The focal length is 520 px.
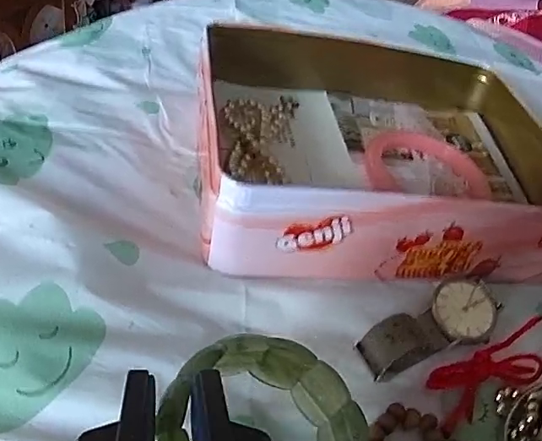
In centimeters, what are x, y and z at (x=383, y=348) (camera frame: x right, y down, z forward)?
(4.2, 4.5, 18.2)

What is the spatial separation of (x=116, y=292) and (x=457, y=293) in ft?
0.476

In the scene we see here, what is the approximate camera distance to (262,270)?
0.700 feet

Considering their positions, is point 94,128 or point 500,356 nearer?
point 500,356

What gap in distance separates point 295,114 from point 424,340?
168 millimetres

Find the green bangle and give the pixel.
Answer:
[260,427]

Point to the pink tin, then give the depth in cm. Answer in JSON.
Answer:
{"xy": [391, 211], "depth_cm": 20.1}

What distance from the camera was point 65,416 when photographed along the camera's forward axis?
143mm

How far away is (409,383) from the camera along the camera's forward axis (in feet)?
0.629

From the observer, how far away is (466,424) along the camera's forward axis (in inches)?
7.24

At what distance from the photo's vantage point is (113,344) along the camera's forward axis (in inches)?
6.58

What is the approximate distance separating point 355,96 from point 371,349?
0.665 ft

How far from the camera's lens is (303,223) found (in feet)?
0.652

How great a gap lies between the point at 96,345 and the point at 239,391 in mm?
52

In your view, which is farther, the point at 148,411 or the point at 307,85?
the point at 307,85

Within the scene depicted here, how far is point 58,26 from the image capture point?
1.210m

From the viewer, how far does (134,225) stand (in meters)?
0.217

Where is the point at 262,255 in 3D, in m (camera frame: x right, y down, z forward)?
(-0.003, 0.014, 0.208)
